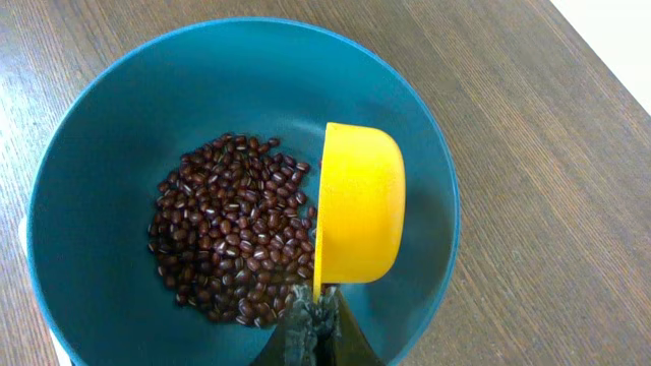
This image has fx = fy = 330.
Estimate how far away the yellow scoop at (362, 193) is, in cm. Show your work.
Actual span ≈ 5.4 cm
Endpoints: (356, 281), (367, 127)
Apparent span = √((367 - 356)² + (281 - 127)²) = 154 px
Distance = focal length × actual span / apparent span = 330 × 5.4 / 154 = 11.6 cm
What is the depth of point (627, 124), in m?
0.292
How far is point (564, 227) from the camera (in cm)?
25.4
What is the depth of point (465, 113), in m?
0.277
